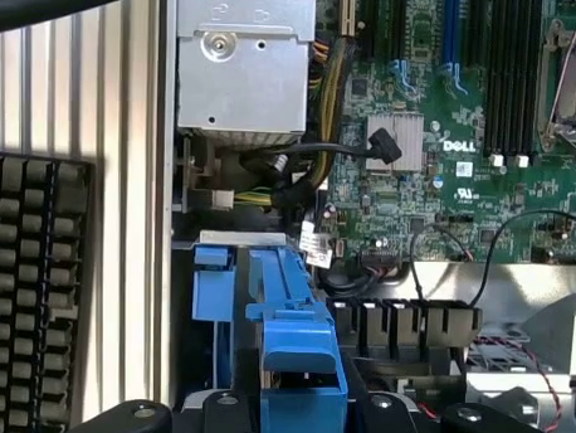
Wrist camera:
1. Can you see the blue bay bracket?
yes
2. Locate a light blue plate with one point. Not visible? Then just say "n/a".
n/a
